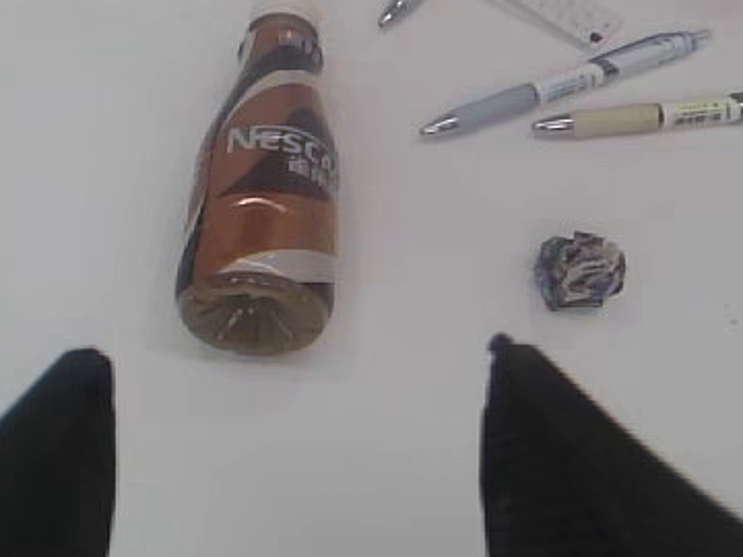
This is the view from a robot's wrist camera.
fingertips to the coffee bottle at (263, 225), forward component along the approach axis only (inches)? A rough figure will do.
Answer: 9in
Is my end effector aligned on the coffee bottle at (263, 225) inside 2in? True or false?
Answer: False
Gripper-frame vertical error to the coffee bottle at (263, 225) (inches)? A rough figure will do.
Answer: 3in down
